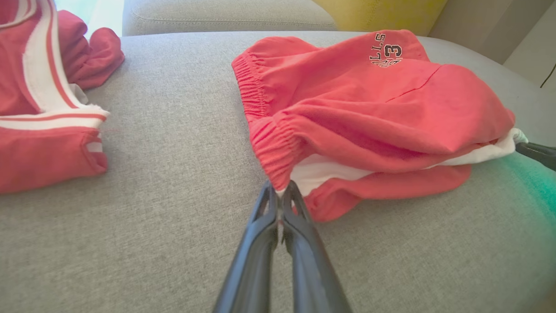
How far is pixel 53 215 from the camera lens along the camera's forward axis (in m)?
0.123

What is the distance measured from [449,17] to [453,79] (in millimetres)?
735

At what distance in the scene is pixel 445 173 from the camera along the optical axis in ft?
0.590

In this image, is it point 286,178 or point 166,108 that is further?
point 166,108

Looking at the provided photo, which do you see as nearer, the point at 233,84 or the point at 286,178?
the point at 286,178

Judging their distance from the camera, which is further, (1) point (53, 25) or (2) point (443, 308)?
(1) point (53, 25)

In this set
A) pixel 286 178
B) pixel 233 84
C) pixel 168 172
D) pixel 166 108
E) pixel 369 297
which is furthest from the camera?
pixel 233 84

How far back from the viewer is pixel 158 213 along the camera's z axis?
0.440 ft

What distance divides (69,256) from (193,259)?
0.213 ft

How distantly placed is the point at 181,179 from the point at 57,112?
0.258 feet

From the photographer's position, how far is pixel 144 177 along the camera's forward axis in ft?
0.484

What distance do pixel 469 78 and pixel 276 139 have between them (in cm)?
20.8

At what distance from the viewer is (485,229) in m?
0.178

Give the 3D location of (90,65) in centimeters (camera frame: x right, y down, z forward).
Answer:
(-17.0, -8.3, 19.9)

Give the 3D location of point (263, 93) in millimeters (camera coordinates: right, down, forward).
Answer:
(-11, -49, 174)

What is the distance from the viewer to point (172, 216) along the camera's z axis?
0.135 metres

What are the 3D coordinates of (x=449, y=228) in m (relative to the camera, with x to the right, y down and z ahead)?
(0.137, 0.057, 0.169)

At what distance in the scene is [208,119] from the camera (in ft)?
0.634

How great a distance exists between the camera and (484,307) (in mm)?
144

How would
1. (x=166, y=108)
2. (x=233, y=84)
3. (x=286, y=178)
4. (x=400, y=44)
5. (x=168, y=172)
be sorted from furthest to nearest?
(x=400, y=44) → (x=233, y=84) → (x=166, y=108) → (x=168, y=172) → (x=286, y=178)

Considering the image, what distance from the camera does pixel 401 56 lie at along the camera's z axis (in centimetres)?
29.8

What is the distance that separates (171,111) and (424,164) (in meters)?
0.201
